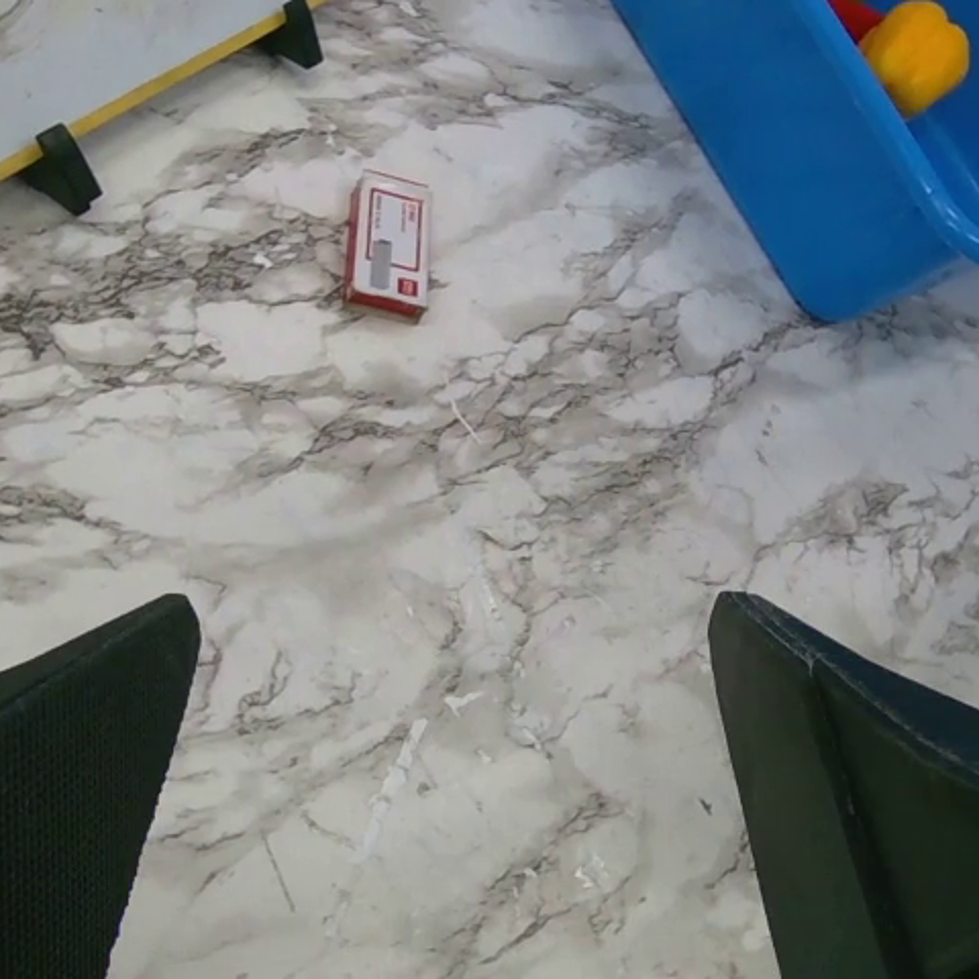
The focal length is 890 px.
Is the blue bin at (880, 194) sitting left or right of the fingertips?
In the photo, the blue bin is found to the right of the gripper.

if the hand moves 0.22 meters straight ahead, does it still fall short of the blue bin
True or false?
true

